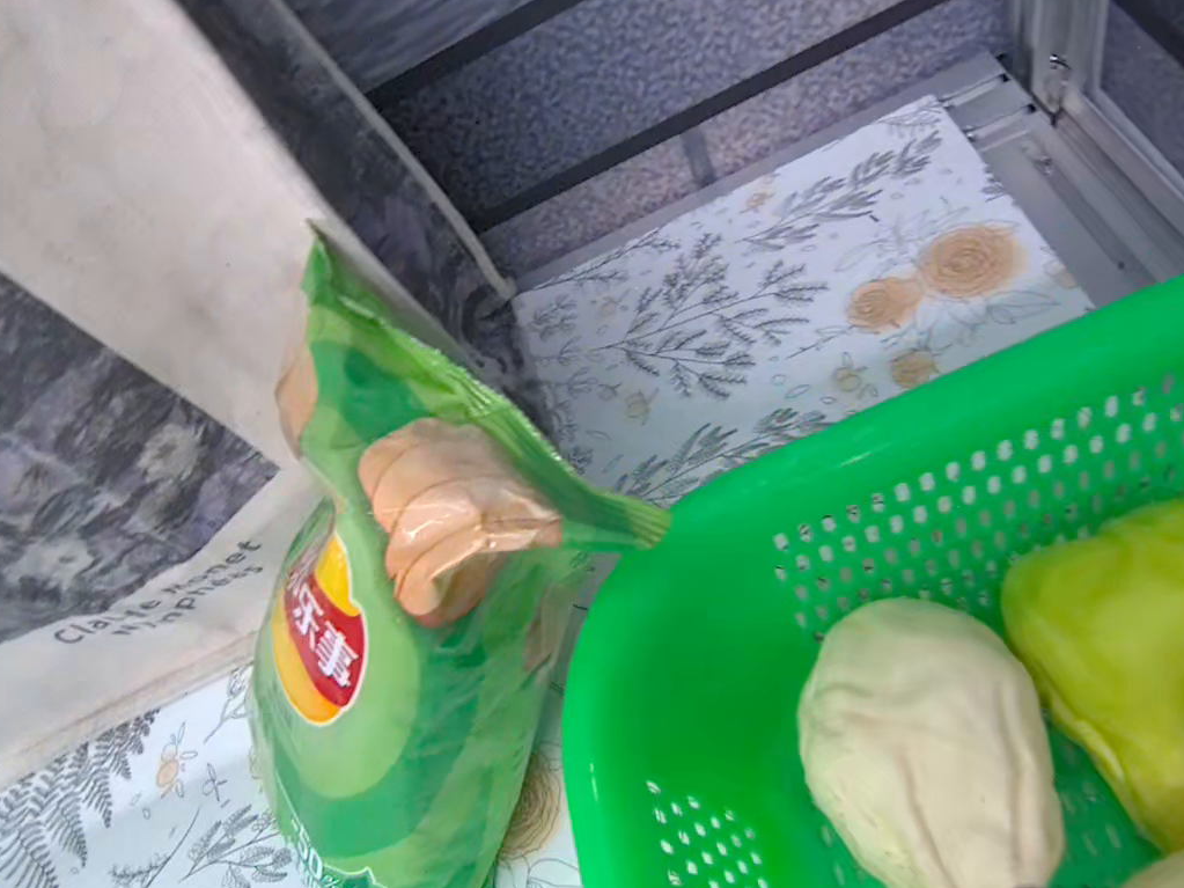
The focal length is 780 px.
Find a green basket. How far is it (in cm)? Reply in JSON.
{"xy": [688, 659], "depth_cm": 23.3}
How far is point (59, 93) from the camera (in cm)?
22.4
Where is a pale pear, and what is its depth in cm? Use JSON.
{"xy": [928, 765], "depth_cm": 19.9}
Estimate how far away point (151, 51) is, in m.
0.227
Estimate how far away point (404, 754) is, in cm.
21.9
